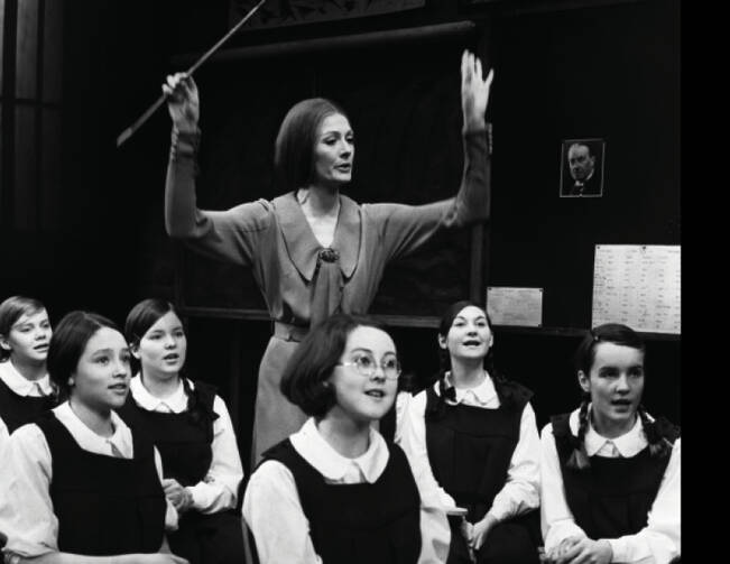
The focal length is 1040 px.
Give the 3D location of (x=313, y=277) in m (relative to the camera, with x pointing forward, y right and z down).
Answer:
(2.02, -0.10, -0.01)

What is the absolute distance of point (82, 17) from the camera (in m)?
3.41

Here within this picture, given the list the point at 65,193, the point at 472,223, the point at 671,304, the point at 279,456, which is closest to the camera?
the point at 279,456

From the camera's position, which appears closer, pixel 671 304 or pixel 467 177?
pixel 467 177

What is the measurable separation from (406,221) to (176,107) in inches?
19.9

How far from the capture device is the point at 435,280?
3.22m

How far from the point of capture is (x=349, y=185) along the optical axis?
11.0 ft

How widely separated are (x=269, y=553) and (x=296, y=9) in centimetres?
215

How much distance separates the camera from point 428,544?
176cm

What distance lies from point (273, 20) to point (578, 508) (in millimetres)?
1890

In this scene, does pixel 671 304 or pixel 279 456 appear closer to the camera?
pixel 279 456

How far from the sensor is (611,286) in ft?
9.59

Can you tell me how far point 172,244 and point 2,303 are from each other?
0.78 meters

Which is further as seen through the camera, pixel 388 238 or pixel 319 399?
pixel 388 238

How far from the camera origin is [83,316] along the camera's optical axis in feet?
6.70

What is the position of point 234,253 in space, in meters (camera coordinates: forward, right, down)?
(2.03, -0.25, -0.05)

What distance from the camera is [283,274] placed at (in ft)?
6.70

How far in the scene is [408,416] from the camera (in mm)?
2779

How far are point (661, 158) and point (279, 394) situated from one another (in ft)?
4.49

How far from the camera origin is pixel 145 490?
202 cm

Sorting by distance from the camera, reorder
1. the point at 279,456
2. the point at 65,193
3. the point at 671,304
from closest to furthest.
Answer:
the point at 279,456, the point at 671,304, the point at 65,193

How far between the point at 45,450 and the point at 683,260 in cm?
120

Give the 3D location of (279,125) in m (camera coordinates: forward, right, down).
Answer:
(3.42, -0.28, -0.51)
